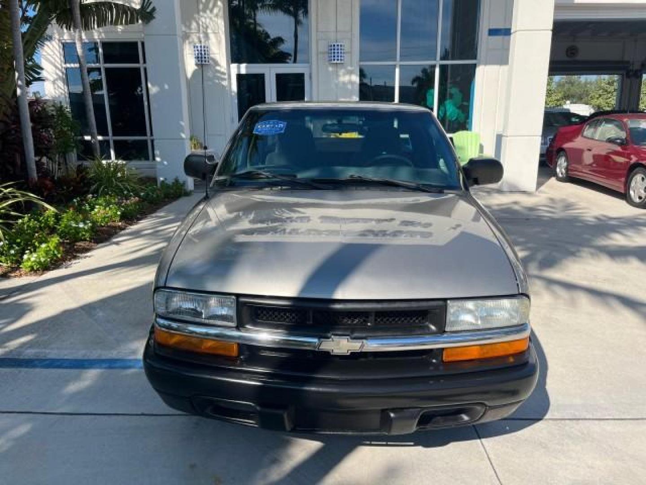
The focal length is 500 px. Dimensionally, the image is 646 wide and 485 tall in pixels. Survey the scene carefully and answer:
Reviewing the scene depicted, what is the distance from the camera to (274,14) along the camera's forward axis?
42.2ft

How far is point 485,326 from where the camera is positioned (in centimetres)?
231

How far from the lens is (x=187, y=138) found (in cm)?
1055

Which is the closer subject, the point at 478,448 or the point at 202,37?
the point at 478,448

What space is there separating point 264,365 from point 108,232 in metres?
5.91

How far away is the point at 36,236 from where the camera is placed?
6.28 m

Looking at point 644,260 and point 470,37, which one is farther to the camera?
point 470,37

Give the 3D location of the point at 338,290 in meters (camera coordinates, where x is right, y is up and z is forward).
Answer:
(0.07, -0.21, 2.18)

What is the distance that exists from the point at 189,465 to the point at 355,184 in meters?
1.99

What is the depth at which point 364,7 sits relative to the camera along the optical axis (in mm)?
12695

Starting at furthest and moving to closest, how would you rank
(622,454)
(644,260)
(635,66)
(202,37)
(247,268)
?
1. (635,66)
2. (202,37)
3. (644,260)
4. (622,454)
5. (247,268)

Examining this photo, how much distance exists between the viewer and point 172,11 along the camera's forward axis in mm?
10055

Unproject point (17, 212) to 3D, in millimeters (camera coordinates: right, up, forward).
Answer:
(-4381, 428, 7184)

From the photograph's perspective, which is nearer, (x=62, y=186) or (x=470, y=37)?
(x=62, y=186)

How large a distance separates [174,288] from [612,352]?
345 centimetres

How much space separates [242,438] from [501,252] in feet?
5.81

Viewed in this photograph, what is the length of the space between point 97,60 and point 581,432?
44.3 ft

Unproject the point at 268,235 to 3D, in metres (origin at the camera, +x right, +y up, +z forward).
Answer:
(-0.28, 0.04, 2.57)

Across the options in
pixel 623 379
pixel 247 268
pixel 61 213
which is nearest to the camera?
pixel 247 268

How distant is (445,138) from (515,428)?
210 centimetres

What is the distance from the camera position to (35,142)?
8.73m

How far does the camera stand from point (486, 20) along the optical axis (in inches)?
491

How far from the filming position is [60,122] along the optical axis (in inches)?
444
